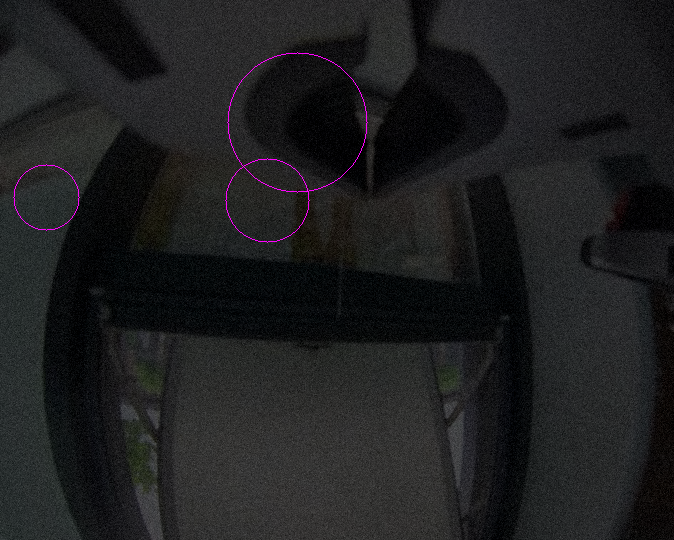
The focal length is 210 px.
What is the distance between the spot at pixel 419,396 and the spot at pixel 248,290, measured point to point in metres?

roughly 0.610 meters

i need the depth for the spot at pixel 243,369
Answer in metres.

roughly 0.554 meters

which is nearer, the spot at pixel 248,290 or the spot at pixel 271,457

the spot at pixel 248,290

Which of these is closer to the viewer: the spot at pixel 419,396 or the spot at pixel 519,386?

the spot at pixel 519,386

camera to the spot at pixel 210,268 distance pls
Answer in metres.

roughly 0.336 meters

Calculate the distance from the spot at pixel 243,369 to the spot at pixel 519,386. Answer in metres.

roughly 0.720 meters

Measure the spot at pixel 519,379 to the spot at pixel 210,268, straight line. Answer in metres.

roughly 0.673 meters

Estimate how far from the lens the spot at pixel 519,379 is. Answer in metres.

roughly 0.349 meters

